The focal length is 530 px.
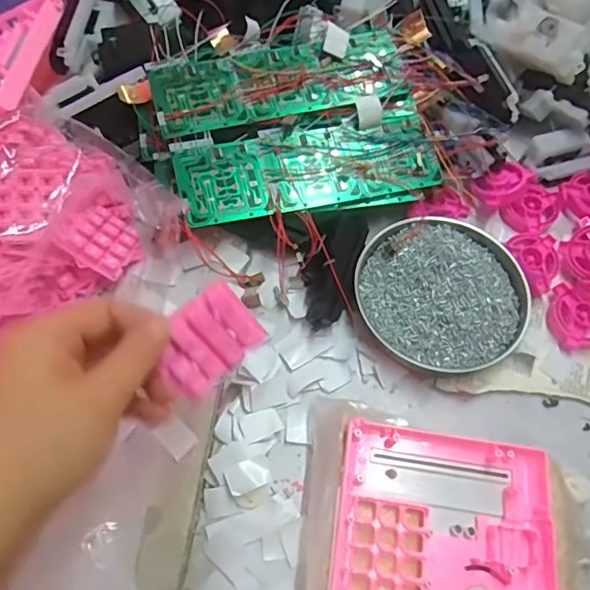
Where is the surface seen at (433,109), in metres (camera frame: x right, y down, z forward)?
(0.125, -0.167, 0.476)

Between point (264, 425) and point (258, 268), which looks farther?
point (258, 268)

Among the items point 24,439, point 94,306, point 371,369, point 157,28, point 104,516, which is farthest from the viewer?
point 157,28

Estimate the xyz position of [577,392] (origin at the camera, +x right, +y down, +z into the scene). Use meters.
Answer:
(0.219, 0.076, 0.412)

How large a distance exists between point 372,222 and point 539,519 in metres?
0.266

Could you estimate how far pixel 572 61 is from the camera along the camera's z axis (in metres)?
0.473

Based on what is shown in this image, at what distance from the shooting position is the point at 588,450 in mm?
395

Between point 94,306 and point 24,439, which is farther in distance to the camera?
point 94,306

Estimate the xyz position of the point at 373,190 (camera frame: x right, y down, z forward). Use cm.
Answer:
(6.5, -8.6, 43.7)

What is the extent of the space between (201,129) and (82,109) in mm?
109

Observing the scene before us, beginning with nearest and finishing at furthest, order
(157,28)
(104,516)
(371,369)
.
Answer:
(104,516) < (371,369) < (157,28)

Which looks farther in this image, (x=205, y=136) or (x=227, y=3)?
(x=227, y=3)

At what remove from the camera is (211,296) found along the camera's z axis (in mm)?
288

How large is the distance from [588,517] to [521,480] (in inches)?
2.61

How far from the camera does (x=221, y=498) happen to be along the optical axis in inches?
14.51

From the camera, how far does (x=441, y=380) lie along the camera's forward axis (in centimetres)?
40.5

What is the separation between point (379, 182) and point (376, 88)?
8.8cm

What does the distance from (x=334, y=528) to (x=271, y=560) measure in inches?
2.18

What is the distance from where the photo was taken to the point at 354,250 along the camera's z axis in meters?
0.433

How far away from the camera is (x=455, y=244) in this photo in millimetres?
438

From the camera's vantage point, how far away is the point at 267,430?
0.389 m

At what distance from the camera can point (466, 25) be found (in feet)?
1.902

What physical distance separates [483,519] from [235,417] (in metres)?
0.182
